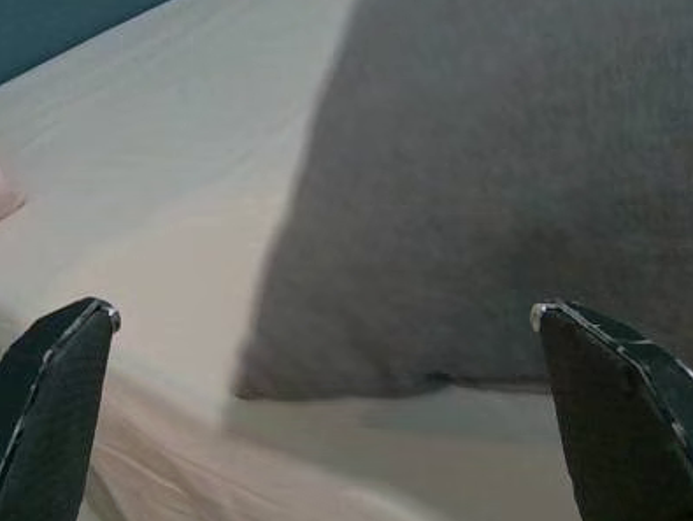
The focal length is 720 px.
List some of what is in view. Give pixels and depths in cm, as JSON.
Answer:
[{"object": "pillow", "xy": [595, 111], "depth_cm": 18.1}]

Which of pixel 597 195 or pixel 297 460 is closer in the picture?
pixel 597 195

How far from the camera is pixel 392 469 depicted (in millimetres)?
395

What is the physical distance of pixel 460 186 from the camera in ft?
0.698

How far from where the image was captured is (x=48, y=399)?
0.262ft

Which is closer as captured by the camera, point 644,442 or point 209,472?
point 644,442

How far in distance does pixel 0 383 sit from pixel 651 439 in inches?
2.86

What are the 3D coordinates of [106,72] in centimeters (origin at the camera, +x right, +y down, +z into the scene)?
(-29.5, -23.0, 85.2)

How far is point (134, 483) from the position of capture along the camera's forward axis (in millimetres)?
495

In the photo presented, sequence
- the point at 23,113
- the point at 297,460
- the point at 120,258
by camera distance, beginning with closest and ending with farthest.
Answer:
the point at 297,460
the point at 120,258
the point at 23,113

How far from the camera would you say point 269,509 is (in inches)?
16.79

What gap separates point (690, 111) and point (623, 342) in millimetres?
97

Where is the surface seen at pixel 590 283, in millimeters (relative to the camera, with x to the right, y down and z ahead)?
(65, 6, 199)

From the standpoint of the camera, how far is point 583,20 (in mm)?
178

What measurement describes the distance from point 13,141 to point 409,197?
0.643 metres

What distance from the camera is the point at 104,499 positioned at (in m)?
0.528

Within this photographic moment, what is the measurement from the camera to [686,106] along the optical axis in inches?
6.62
